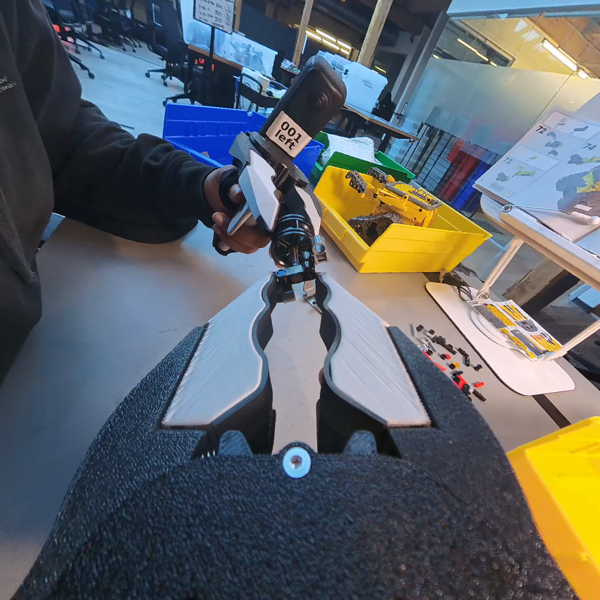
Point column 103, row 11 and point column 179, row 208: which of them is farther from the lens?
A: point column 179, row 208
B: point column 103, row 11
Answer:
B
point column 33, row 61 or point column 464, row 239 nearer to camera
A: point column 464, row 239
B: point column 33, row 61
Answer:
B
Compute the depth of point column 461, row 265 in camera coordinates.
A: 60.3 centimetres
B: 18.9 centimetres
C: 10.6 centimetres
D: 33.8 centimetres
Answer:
A
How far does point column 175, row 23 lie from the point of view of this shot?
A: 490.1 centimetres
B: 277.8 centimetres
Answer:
B
